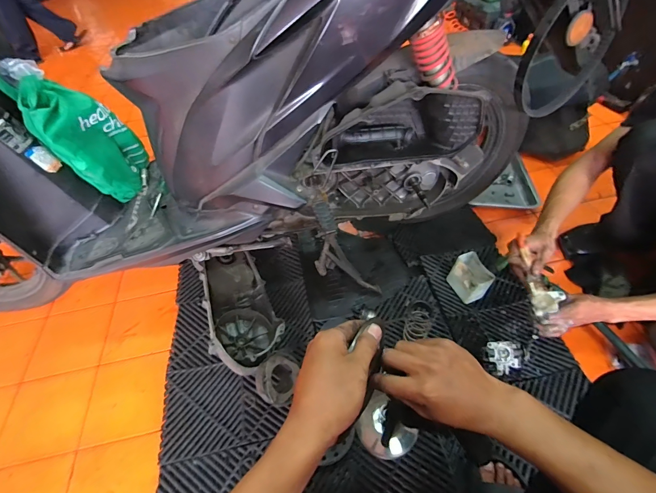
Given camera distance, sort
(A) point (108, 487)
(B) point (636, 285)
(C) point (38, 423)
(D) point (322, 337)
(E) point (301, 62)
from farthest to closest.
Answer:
(B) point (636, 285) → (C) point (38, 423) → (A) point (108, 487) → (E) point (301, 62) → (D) point (322, 337)

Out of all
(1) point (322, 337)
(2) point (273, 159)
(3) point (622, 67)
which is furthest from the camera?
(3) point (622, 67)

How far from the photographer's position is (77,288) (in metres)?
1.050

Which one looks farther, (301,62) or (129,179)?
(129,179)

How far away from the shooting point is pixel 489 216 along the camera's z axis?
44.12 inches

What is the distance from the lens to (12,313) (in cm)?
101.6

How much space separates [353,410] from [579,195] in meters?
0.833

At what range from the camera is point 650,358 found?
790mm

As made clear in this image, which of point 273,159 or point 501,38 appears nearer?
point 273,159

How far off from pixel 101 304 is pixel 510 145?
1.309 m

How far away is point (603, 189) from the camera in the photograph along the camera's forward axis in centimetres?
112.5

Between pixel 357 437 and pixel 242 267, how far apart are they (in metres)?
0.548

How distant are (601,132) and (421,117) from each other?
4.247 ft

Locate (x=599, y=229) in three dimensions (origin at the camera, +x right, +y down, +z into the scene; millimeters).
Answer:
(789, -49, 943)

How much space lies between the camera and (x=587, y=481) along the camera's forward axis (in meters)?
0.294

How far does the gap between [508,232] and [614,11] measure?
63.3 cm

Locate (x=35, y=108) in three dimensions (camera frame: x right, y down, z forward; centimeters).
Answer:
(-57.5, -27.2, 63.8)

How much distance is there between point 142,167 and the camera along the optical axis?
90.3 centimetres

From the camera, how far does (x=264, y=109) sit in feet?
1.817

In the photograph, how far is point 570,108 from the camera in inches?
43.80

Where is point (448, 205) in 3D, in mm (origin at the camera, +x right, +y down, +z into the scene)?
(391, -134, 1057)

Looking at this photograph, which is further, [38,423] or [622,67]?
[622,67]

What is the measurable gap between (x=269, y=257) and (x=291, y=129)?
558mm
